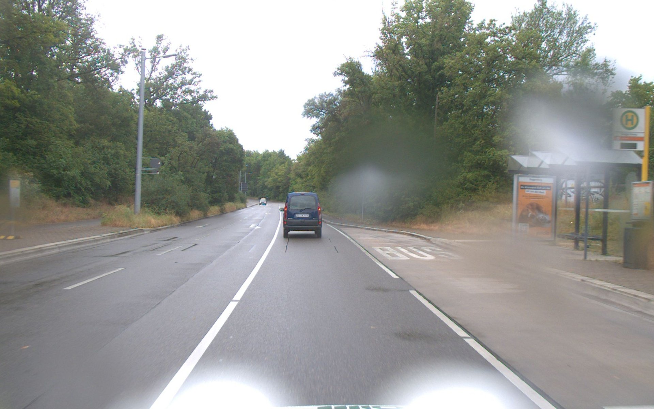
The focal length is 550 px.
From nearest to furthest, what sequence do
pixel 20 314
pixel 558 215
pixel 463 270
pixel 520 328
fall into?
pixel 520 328, pixel 20 314, pixel 463 270, pixel 558 215

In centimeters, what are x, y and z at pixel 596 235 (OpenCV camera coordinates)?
(735, 90, 1530)

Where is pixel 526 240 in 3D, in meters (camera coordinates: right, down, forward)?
(6.84, 1.34, 19.42)

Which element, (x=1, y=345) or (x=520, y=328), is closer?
(x=1, y=345)

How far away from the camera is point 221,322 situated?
22.5 feet

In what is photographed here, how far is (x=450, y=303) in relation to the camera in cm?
832

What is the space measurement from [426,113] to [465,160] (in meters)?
6.79

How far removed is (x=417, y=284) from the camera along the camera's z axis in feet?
33.5

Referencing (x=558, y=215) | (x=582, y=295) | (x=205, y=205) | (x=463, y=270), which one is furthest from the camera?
(x=205, y=205)

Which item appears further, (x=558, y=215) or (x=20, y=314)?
(x=558, y=215)

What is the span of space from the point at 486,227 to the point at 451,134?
13473 millimetres

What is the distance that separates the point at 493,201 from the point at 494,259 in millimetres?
14903

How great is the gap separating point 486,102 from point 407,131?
5.42 metres

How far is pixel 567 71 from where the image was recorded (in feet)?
70.1

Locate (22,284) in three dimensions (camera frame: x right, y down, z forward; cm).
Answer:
(-550, 141, 976)

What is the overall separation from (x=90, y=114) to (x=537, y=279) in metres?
43.5

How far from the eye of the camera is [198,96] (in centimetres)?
7691

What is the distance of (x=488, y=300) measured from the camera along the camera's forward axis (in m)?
8.59

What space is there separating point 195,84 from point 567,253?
72143 millimetres

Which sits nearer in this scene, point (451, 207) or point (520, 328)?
point (520, 328)

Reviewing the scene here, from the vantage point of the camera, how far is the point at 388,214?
110 ft

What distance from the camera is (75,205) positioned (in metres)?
36.4

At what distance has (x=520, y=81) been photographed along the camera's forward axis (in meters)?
28.5
